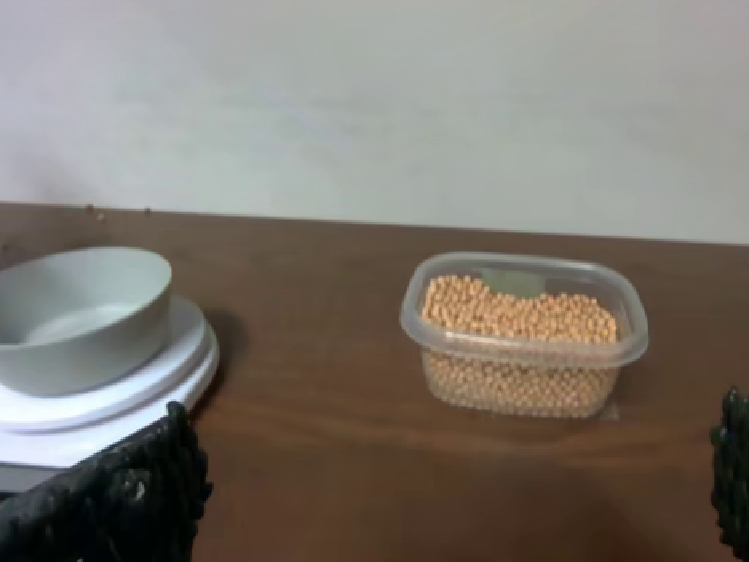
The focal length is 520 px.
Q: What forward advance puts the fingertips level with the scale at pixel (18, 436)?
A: 153 millimetres.
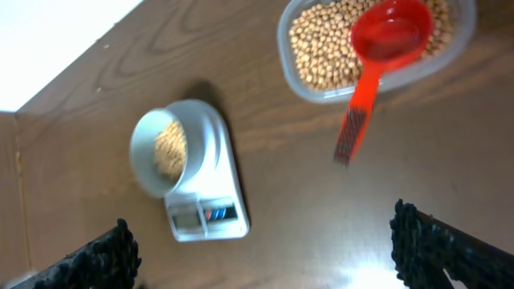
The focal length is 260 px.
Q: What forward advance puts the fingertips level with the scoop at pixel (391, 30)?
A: 196 millimetres.
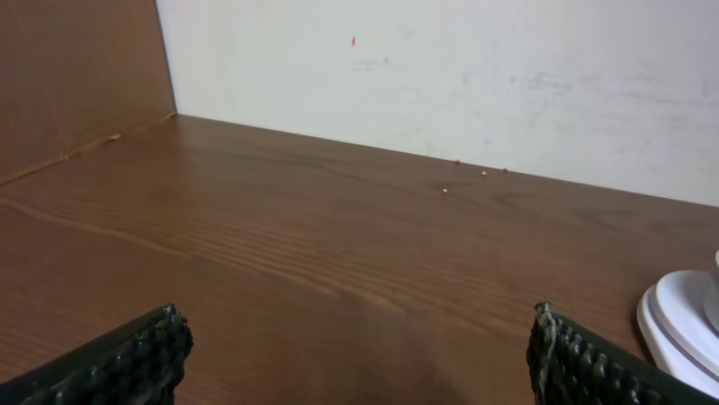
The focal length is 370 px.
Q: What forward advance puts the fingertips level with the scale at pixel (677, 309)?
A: 149 millimetres.
